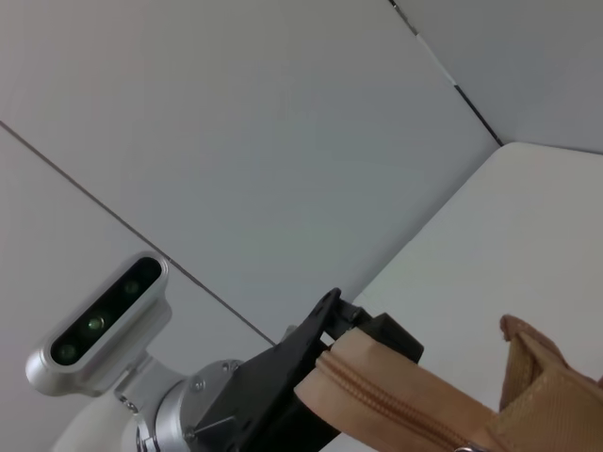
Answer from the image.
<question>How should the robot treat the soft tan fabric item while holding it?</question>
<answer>Grip firmly without snagging the zipper</answer>
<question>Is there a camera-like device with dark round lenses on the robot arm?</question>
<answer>Yes, a silver device with dark round lenses is mounted on the arm.</answer>
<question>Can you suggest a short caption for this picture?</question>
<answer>Robot gripper holding a tan zippered item</answer>
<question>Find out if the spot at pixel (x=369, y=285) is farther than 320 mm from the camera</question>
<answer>yes</answer>
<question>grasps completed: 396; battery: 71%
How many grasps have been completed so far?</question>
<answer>396 grasps</answer>
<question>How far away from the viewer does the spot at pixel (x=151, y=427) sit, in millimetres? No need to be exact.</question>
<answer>308 mm</answer>
